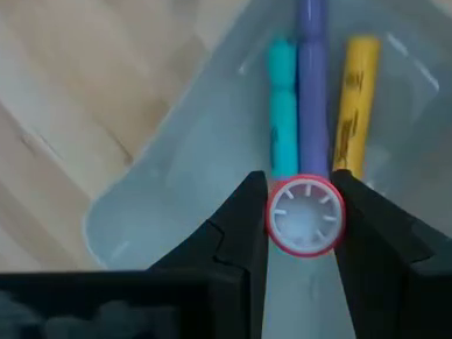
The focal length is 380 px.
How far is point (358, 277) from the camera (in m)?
0.081
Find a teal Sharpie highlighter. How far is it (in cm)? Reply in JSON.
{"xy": [283, 49], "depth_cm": 21.3}
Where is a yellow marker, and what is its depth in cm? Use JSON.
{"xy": [362, 49], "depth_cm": 20.5}
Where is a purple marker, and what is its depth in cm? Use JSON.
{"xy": [311, 13], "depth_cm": 21.1}
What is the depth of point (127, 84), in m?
0.247
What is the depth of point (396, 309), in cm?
6.3
